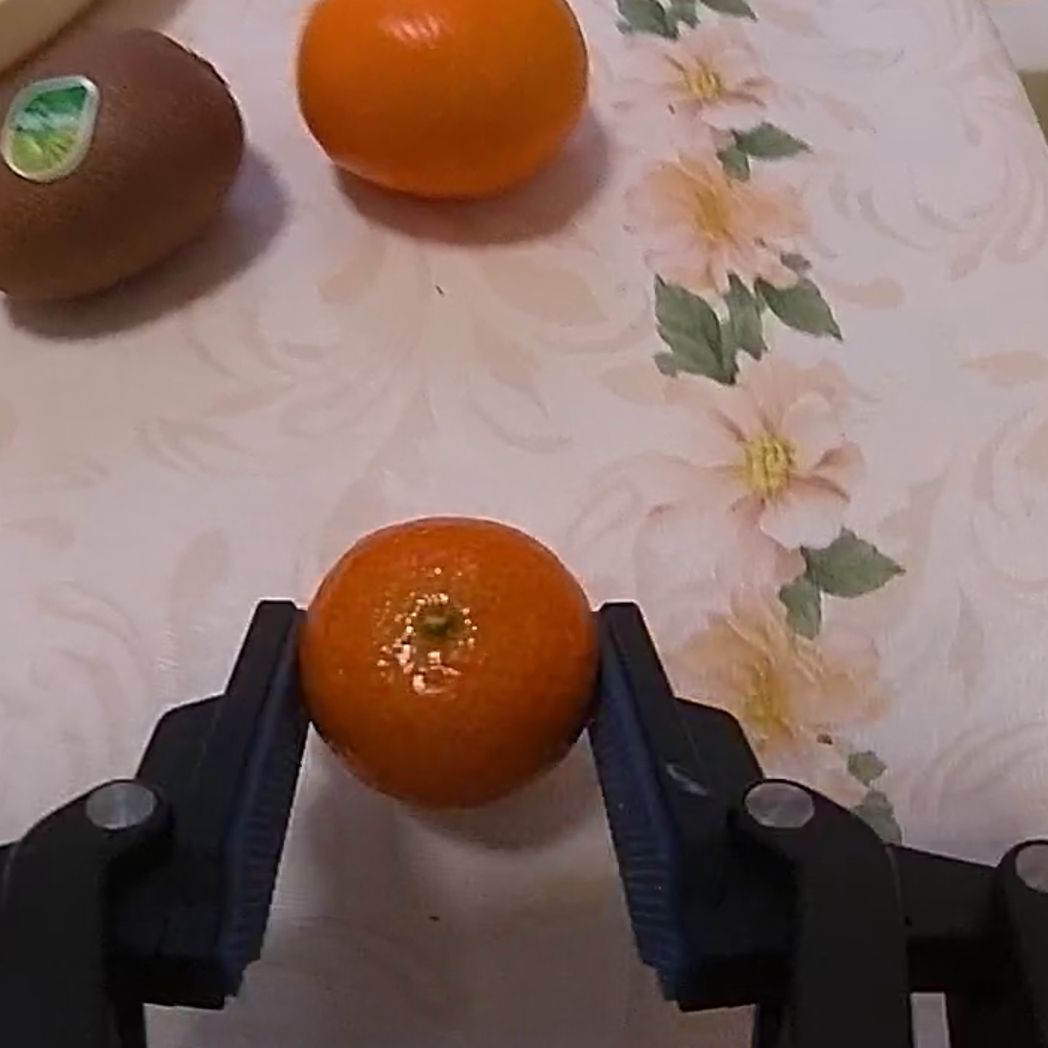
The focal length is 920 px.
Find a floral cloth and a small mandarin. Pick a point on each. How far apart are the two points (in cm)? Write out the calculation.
Floral cloth: pixel (755, 308), depth: about 17.0 cm
Small mandarin: pixel (449, 677), depth: about 10.2 cm
Difference across the image: about 7.7 cm
Depth difference = 17.0 - 10.2 = 6.8 cm
Straight-line distance = sqrt(difference across the image^2 + depth difference^2) = sqrt(7.7^2 + 6.8^2) = 10.3 cm
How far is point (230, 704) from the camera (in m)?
0.09
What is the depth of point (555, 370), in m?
0.17
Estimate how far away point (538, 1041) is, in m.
0.11
